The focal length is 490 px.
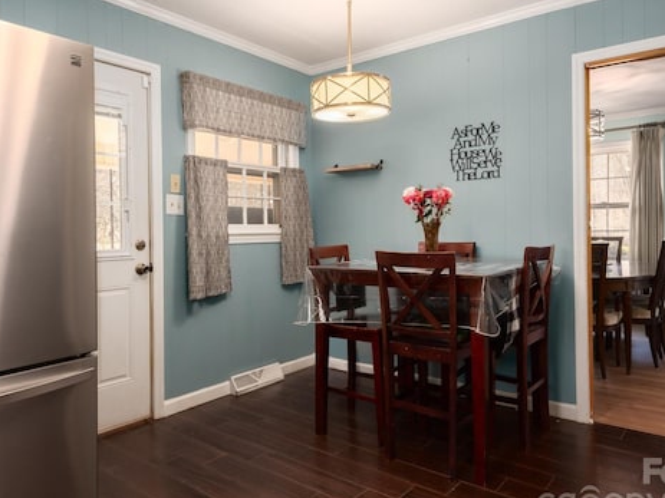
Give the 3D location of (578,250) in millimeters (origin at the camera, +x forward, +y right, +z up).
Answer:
(3047, 1526, -7)

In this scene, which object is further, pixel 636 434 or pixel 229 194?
pixel 229 194

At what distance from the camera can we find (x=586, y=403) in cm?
304

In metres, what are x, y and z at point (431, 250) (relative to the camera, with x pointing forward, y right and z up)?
(3.02, 0.61, -0.01)

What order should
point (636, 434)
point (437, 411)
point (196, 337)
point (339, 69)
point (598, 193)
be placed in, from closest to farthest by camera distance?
point (437, 411)
point (636, 434)
point (196, 337)
point (339, 69)
point (598, 193)

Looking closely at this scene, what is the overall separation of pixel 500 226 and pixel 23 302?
9.24ft

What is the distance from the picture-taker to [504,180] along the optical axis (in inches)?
131

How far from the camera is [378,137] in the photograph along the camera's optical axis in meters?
3.96

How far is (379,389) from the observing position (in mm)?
2700

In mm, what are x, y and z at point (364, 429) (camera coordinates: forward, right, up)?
(2962, 189, -1081)

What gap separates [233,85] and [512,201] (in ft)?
7.09

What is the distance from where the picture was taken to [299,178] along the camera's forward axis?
4.13 metres

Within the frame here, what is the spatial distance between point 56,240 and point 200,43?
2.26 m

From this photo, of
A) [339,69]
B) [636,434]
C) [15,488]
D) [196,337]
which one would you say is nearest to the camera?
[15,488]

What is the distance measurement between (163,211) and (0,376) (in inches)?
68.6

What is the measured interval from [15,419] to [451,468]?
1835 millimetres

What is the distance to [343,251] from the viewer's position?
346 cm

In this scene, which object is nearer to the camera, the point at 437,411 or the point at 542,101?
the point at 437,411

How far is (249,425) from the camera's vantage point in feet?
9.97

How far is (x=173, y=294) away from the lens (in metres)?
3.27

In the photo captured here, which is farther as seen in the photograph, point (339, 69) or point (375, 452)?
point (339, 69)

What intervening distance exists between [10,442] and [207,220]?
6.48 feet

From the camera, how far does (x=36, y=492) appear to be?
64.8 inches
